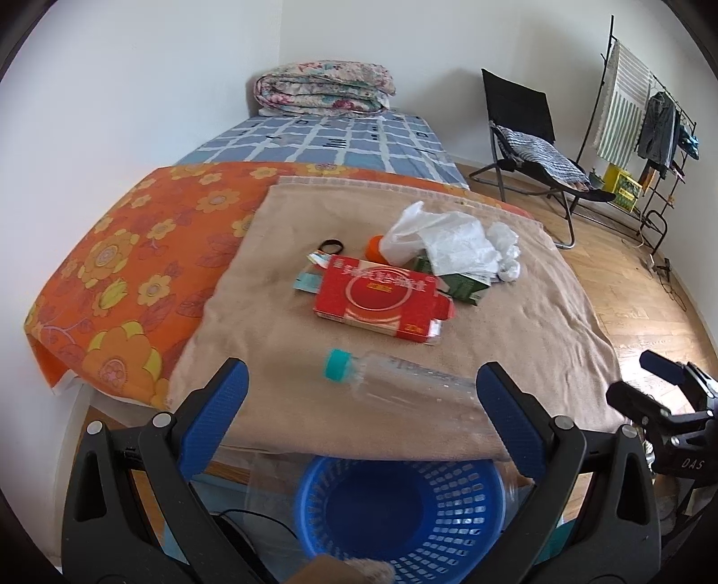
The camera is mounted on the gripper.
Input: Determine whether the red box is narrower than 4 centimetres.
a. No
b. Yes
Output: a.
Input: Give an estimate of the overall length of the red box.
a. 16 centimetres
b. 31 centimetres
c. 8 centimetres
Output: a.
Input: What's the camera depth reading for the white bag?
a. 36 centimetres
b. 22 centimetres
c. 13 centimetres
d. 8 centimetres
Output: a.
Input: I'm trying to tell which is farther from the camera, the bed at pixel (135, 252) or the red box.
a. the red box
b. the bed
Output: b.
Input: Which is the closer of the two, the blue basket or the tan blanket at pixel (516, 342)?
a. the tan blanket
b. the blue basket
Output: a.
